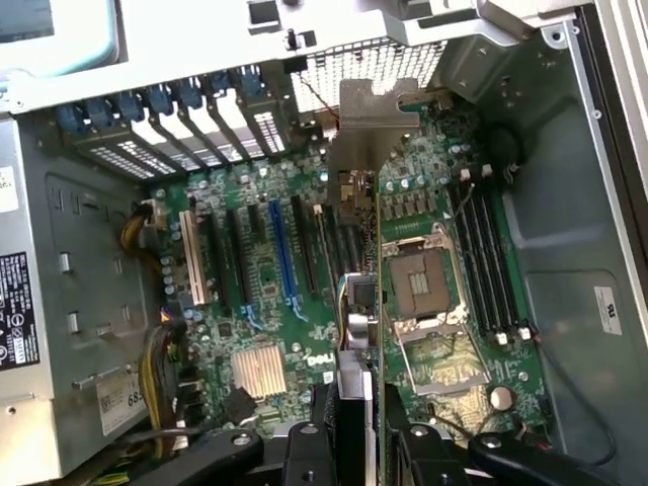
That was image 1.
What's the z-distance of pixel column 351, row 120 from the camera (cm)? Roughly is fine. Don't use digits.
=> Eleven centimetres.
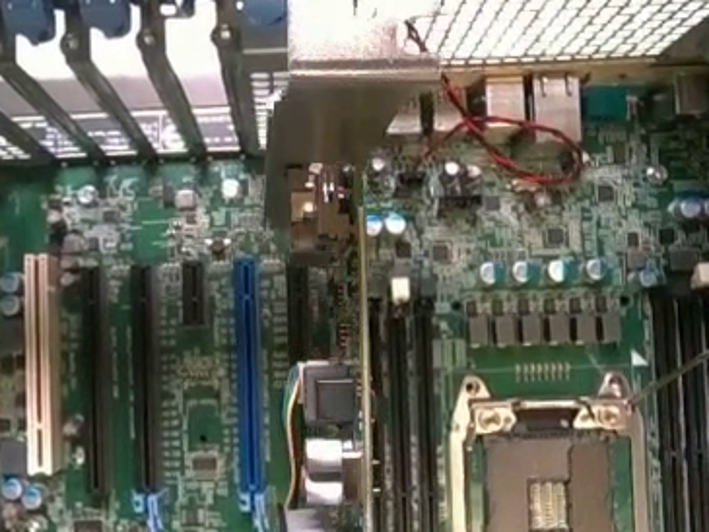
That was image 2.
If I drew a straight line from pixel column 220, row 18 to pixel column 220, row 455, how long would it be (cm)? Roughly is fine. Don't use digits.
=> Seventeen centimetres.
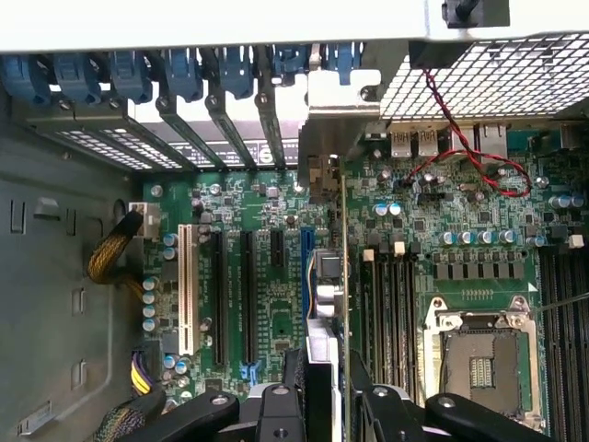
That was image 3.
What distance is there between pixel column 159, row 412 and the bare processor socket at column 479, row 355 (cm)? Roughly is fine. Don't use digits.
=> Twenty-one centimetres.
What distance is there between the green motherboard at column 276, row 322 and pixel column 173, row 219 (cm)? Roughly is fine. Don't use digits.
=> Ten centimetres.
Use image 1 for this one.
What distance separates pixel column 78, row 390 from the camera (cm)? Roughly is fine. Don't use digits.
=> Twenty-four centimetres.
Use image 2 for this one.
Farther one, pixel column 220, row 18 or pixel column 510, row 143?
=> Pixel column 510, row 143.
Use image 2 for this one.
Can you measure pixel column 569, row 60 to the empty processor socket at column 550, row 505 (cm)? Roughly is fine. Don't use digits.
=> Seventeen centimetres.
